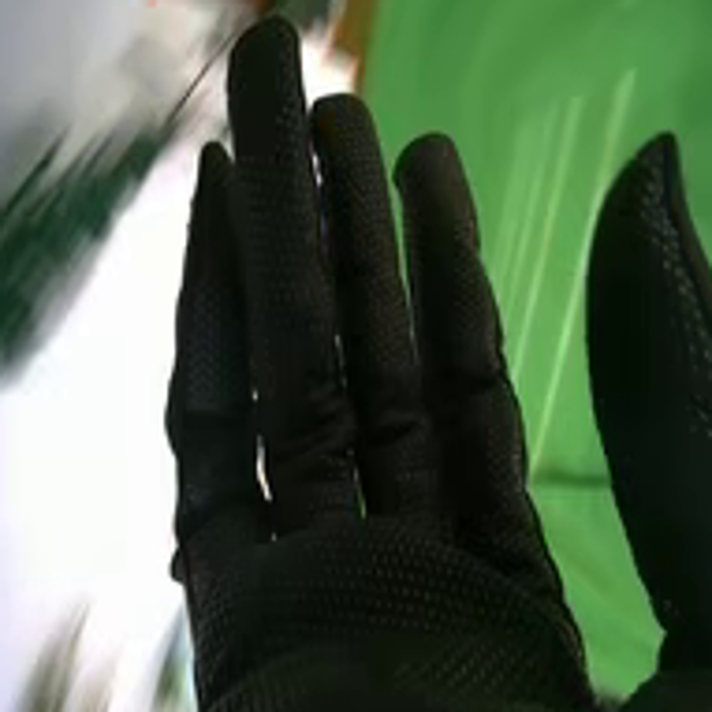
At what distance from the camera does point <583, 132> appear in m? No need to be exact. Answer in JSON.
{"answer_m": 1.12}
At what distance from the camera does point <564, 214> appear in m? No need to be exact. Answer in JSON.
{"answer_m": 1.19}
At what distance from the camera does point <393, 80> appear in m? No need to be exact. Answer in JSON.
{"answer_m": 1.22}
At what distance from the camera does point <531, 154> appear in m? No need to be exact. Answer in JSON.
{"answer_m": 1.18}
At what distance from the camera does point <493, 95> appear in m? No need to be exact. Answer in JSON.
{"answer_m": 1.16}
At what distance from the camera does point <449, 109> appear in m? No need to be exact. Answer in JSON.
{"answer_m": 1.21}
